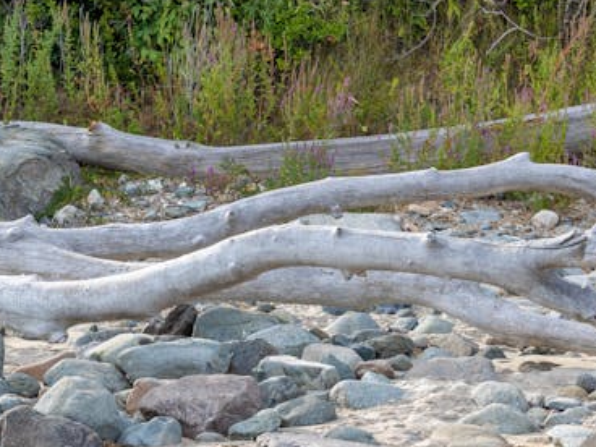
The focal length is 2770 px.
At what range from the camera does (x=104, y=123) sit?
16.9 m

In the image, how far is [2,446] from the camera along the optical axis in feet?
24.6

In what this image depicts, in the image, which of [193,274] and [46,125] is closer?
[193,274]

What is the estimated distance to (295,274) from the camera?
10371 millimetres

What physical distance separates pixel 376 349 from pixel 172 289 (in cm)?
150

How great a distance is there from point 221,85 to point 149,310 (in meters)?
8.39

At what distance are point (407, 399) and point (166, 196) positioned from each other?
765 centimetres

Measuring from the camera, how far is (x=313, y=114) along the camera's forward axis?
17023mm

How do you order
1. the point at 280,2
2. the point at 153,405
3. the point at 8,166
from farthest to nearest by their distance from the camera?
the point at 280,2, the point at 8,166, the point at 153,405

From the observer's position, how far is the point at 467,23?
66.2ft

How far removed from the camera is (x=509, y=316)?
883cm

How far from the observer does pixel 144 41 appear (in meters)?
20.2

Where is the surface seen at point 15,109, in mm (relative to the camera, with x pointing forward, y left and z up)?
(18520, 1891, 765)

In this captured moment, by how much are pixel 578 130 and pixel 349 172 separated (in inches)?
55.0

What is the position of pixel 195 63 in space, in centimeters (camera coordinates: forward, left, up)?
(1792, 66, 103)

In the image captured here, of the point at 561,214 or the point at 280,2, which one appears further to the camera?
the point at 280,2

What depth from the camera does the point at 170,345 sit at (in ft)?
30.6

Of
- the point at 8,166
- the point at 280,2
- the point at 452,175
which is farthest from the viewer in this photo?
the point at 280,2

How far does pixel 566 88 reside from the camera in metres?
17.5

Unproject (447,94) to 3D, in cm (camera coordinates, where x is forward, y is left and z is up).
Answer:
(1807, -97, 84)

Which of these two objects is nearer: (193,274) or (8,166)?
(193,274)

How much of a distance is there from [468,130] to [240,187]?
4.48 feet

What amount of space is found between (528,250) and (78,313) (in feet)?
6.11
